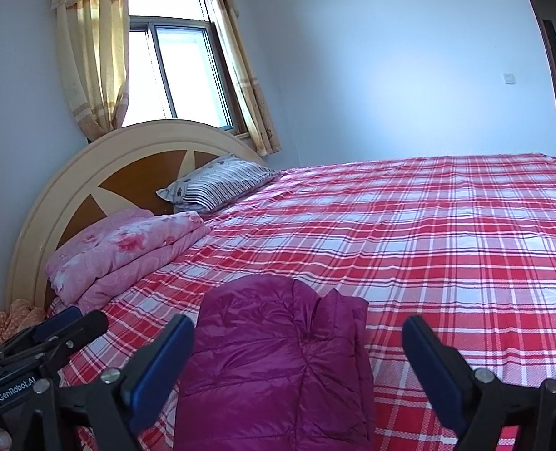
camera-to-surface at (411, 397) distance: 10 inches
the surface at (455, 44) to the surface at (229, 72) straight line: 70 inches
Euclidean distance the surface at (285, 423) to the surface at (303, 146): 97 inches
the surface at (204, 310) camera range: 16 inches
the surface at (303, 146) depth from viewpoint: 98 inches
